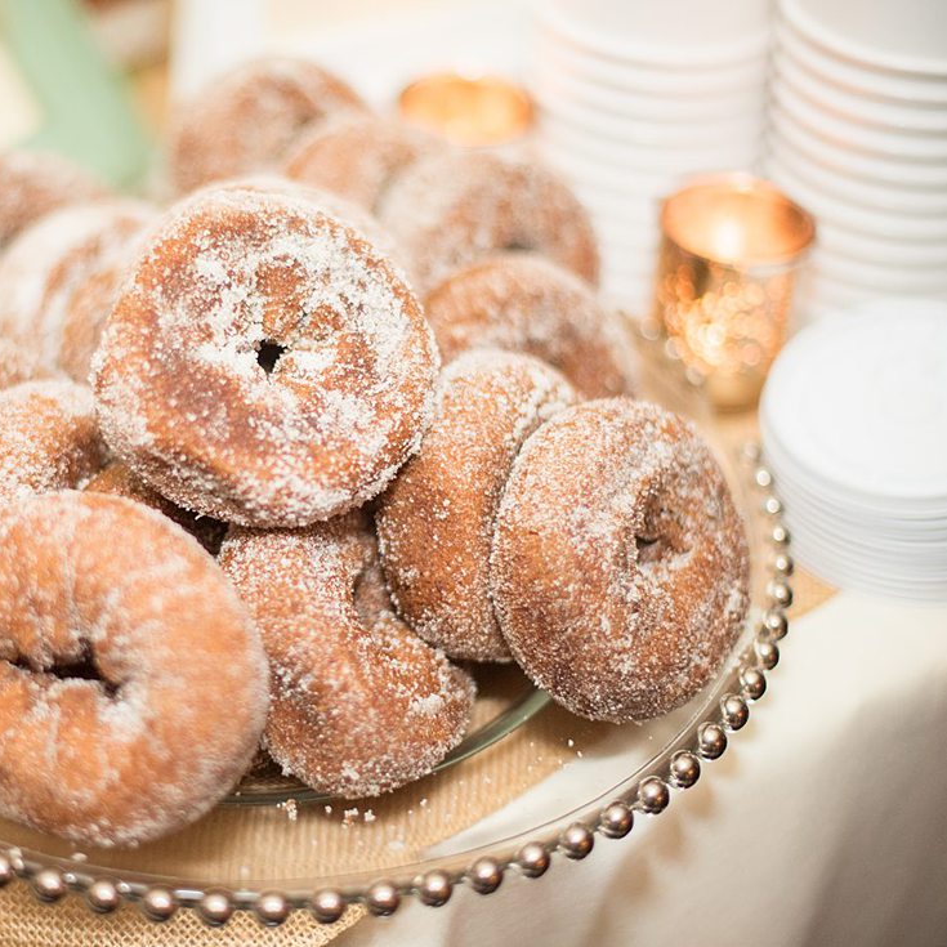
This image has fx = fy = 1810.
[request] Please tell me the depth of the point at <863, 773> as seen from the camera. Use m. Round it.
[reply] Depth: 0.50 metres.
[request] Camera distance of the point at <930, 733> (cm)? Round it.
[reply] 51 centimetres from the camera.
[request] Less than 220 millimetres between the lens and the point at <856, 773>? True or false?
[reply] false
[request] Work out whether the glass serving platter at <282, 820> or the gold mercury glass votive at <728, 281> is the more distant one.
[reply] The gold mercury glass votive, it's more distant.
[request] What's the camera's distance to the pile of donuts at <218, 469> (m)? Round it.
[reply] 0.44 metres from the camera.
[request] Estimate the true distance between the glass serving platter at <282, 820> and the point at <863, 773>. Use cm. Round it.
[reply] The distance is about 17 centimetres.
